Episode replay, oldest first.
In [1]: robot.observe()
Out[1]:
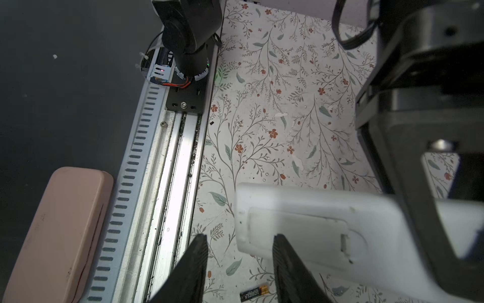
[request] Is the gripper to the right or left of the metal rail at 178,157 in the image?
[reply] right
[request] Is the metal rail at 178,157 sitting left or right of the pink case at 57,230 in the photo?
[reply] right
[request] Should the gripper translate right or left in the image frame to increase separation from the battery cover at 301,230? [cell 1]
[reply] left
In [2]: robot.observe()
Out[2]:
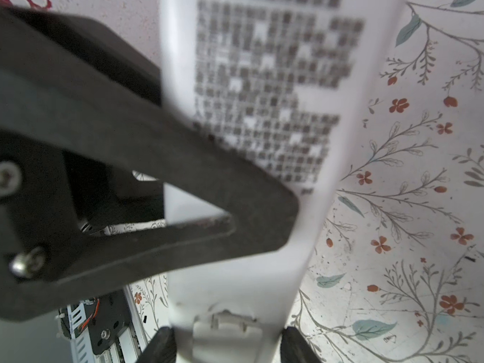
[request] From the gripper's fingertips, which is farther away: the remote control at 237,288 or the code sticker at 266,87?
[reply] code sticker
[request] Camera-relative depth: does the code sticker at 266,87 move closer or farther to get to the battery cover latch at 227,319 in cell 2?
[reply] farther
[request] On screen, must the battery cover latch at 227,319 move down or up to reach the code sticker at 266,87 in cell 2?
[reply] up
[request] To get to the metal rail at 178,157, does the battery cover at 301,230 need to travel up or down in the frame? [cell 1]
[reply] up
